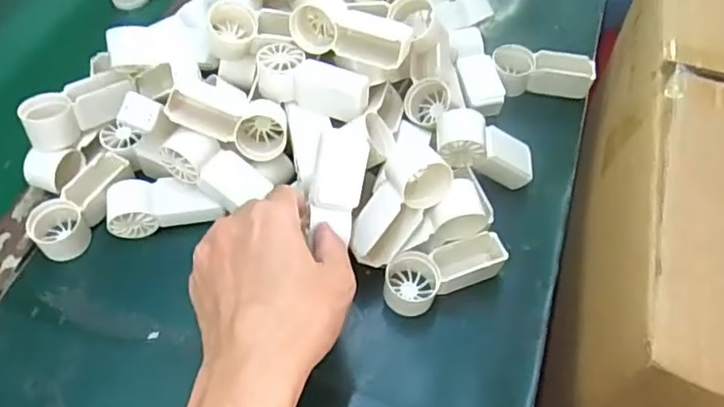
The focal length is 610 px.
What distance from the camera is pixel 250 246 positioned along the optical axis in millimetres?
337

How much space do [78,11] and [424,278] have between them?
0.474m

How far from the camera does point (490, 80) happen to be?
57.3cm

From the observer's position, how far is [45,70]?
60.7cm

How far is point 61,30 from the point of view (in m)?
0.630

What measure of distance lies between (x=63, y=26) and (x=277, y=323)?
0.489 metres

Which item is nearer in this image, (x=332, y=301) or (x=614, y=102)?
(x=332, y=301)

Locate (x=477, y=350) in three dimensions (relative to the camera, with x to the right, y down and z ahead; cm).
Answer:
(8.4, 10.7, 44.7)

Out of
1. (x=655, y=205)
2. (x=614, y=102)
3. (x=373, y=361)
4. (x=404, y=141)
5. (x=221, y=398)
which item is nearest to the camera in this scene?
(x=221, y=398)

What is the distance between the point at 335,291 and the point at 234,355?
6.7cm

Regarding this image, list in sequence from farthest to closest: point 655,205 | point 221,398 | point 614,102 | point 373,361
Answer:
point 614,102 → point 373,361 → point 655,205 → point 221,398

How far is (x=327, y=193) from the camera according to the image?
0.436 meters

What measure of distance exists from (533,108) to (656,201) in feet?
0.730

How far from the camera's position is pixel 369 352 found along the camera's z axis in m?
0.452

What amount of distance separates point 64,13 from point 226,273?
1.501 ft

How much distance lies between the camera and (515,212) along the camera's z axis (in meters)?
0.525

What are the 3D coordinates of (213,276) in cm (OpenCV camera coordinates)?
(-8.4, 4.1, 34.1)

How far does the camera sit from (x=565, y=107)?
0.591 metres

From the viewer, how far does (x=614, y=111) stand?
55.1cm

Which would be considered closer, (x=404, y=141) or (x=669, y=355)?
(x=669, y=355)

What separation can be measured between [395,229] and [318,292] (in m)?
0.128

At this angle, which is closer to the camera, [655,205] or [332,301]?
[332,301]

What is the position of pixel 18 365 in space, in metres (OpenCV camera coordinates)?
(-0.251, 0.118, 0.437)
